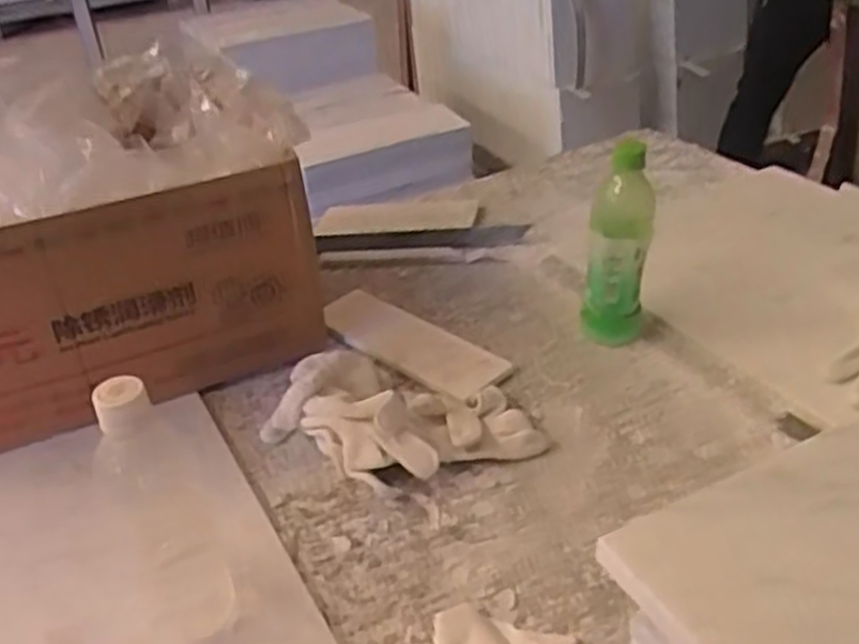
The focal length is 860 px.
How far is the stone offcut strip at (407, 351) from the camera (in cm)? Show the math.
Edge pixels: (327, 304), (493, 384)
Actual span: about 20.0 cm
Span in pixels = sqrt((493 - 327)^2 + (384 - 304)^2) = 184 px
Depth = focal length * actual span / span in pixels = 860 * 20.0 / 184 = 93.5 cm
